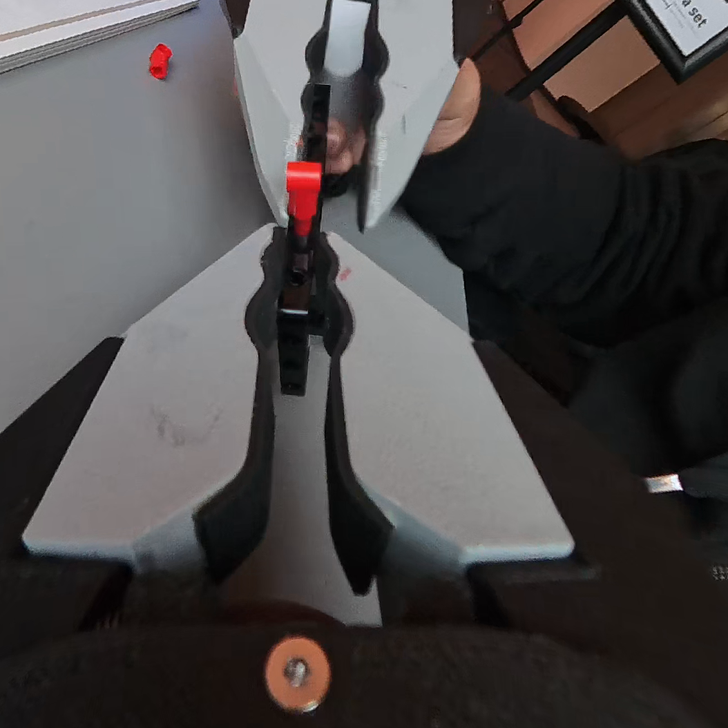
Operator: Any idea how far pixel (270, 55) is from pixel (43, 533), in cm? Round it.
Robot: 14 cm
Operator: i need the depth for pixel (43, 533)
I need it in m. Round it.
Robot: 0.06 m
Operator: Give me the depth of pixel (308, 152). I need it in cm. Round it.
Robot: 15 cm
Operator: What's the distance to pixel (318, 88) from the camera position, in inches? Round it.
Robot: 6 in
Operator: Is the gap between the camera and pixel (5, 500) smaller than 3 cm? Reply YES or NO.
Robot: NO
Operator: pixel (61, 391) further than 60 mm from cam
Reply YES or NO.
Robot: YES
